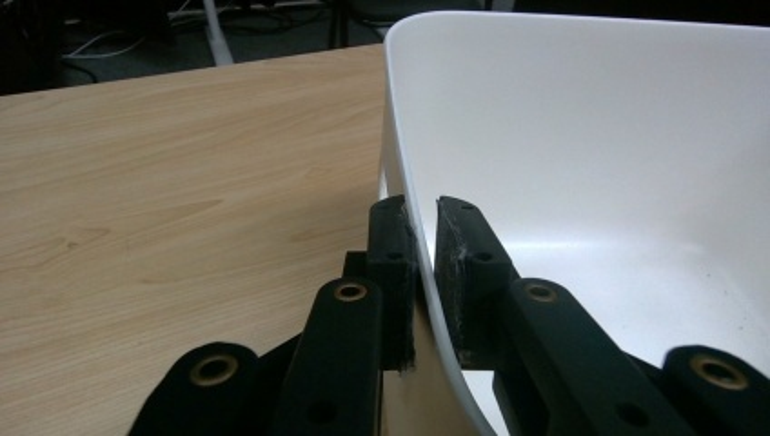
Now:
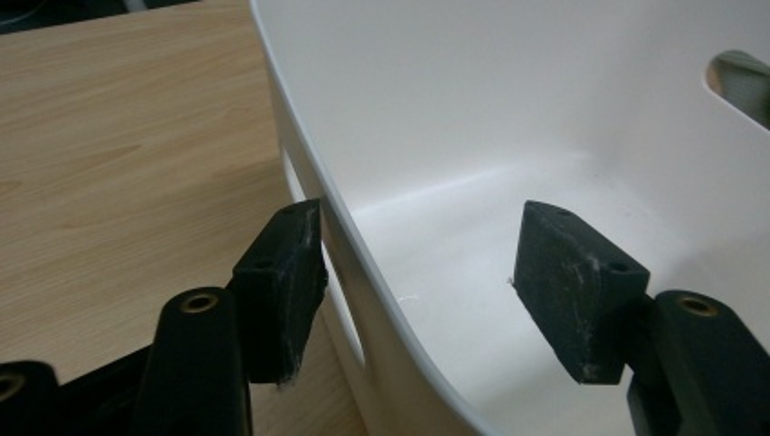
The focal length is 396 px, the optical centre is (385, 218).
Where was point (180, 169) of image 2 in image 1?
[259, 229]
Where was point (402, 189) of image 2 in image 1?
hidden
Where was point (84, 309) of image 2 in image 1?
[152, 378]
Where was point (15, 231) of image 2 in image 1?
[98, 282]
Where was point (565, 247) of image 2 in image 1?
on the gripper
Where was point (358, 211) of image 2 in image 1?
hidden
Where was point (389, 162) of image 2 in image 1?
hidden
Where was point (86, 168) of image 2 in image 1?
[169, 219]
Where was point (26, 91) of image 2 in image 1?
[125, 137]
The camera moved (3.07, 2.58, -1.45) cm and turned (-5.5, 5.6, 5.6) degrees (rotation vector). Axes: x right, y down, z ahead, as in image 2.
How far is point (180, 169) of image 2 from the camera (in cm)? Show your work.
In image 1: (259, 229)
Lens distortion: small
With the camera's turn undone = (259, 229) rotated by (5.5, -5.6, -5.6) degrees = (215, 205)
Shift in y = 205 - 169 = 36 px
Pixels from centre = 205 - 218 = -13 px
Depth = (focal length × move down - pixels from centre × move ahead) / shift = (396 × 2.58 - (-13) × (-1.45)) / 36 = (1021.68 - 18.85) / 36 = 1002.83 / 36 = 27.9 cm
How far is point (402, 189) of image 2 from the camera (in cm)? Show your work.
In image 1: hidden, so can't triangulate
Depth ≈ 26.3 cm
